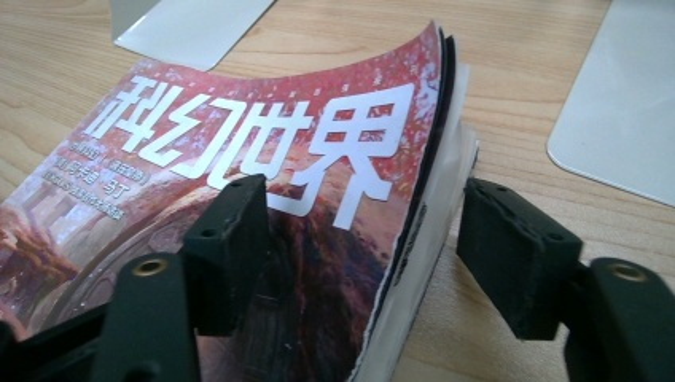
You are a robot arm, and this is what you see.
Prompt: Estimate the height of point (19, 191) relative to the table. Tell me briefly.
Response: Relative to the table, the height of point (19, 191) is 0.0 centimeters.

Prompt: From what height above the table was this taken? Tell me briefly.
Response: The lens's height over the table is 11.5 centimeters.

